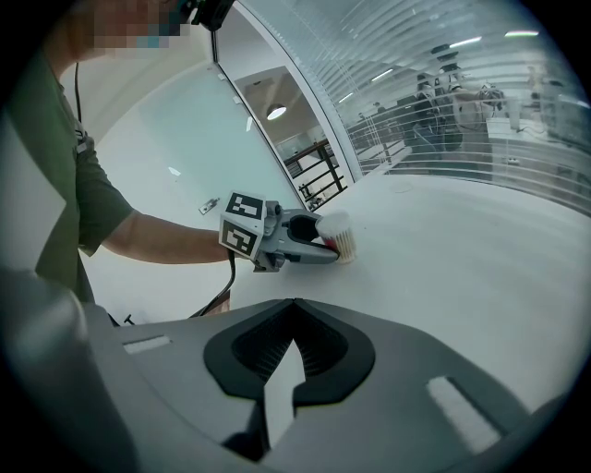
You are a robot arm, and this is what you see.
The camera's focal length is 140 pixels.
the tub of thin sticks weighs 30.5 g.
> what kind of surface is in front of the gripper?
it's a plain white tabletop.
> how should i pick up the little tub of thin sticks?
grip its sides gently and keep it upright
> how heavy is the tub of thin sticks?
the tub of thin sticks weighs 30.5 g.
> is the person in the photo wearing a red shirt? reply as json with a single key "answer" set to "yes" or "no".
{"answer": "no"}
> Need the farther of the container seen at 338,236 and the point at 382,117 from the camera.
the point at 382,117
